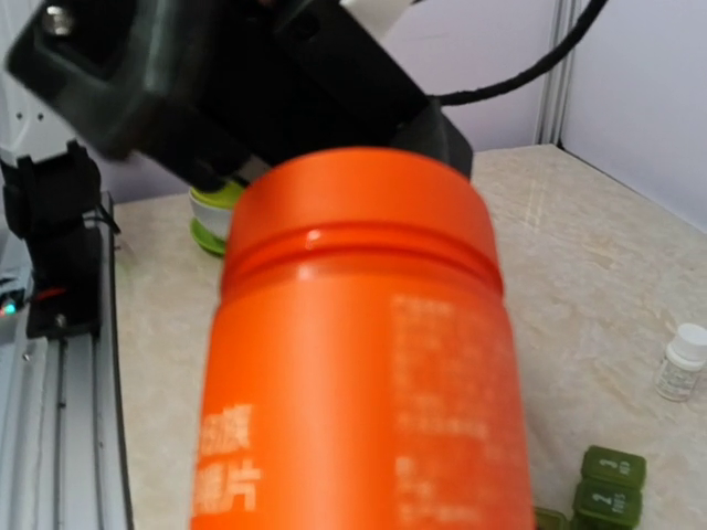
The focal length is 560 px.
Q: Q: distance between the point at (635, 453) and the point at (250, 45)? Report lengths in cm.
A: Roughly 38.5 cm.
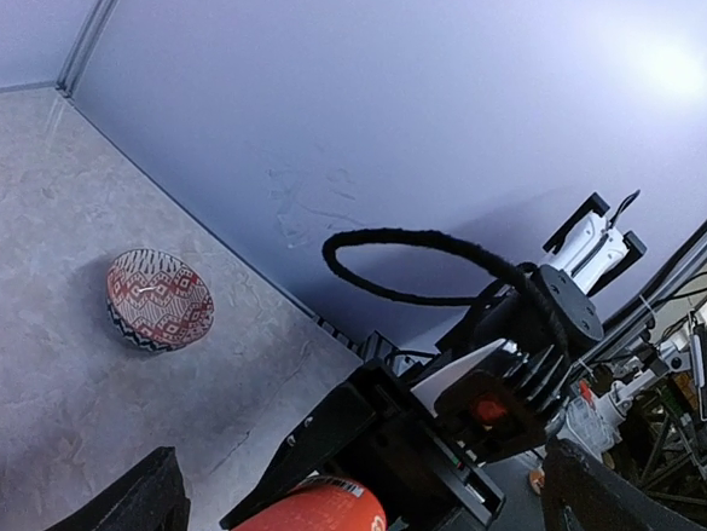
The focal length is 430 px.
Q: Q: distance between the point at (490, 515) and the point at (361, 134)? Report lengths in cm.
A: Roughly 52.9 cm.
